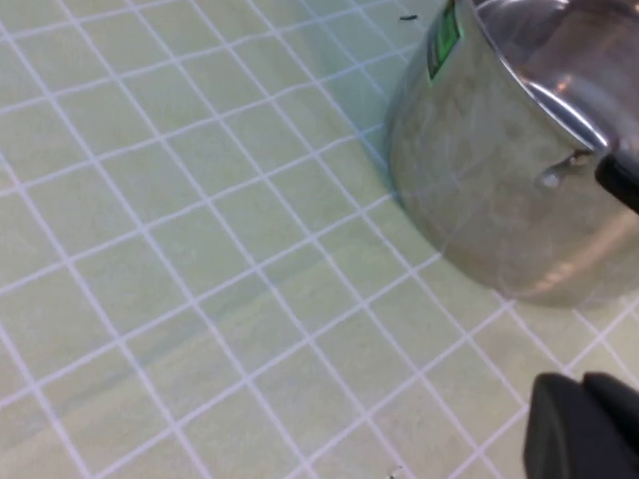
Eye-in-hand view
Between the surface at (x=588, y=314) and the surface at (x=259, y=327), the one that lies farther from the camera is the surface at (x=588, y=314).
The surface at (x=235, y=249) is at a depth of 13.4 inches.
The surface at (x=197, y=11) sits deeper in the scene than the pot seen at (x=495, y=181), by 3.9 inches.
The distance from the camera to the surface at (x=586, y=73) is 18.1 inches.
